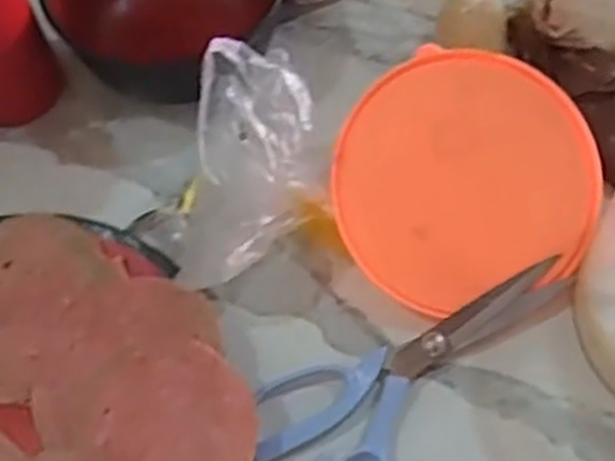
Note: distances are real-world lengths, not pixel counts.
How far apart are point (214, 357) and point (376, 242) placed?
108 millimetres

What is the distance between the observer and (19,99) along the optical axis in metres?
0.56

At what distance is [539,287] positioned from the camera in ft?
1.66

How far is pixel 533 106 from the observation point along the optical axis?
1.656ft

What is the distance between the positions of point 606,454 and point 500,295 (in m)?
0.10

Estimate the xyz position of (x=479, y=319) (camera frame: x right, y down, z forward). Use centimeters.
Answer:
(9.7, 5.0, 50.1)

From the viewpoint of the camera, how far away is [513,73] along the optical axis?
19.98 inches

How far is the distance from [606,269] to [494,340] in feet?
0.26

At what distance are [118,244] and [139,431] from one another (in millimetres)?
105

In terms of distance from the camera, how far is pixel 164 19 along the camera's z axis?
1.923 ft

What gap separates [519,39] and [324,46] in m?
0.13

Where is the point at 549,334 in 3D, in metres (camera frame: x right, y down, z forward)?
(0.137, 0.059, 0.503)

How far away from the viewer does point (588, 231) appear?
0.51m

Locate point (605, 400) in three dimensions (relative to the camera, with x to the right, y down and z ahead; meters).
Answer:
(0.165, 0.094, 0.489)

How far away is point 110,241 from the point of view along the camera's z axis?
51.3 cm

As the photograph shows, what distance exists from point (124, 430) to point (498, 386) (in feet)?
0.66

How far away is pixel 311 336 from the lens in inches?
20.21

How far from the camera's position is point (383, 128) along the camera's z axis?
504 millimetres
